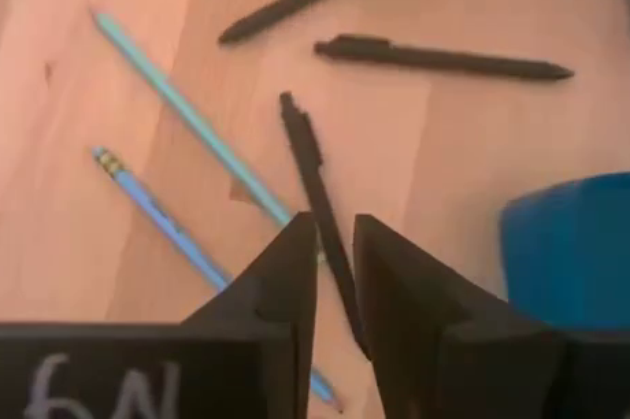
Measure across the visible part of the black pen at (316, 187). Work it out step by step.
Physical span ≈ 14.4 cm
Edge pixels: (288, 92), (368, 360)
Apparent span = √((368 - 288)² + (360 - 92)²) = 280 px
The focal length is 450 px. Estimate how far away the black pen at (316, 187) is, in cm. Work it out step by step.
Distance from the camera = focal length × physical span / apparent span = 450 × 14.4 / 280 = 23.1 cm
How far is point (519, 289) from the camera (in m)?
0.218
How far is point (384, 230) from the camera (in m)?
0.096
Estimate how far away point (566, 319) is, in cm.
18.3
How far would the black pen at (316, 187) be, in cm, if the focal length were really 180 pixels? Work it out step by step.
Distance from the camera = focal length × physical span / apparent span = 180 × 14.4 / 280 = 9.3 cm
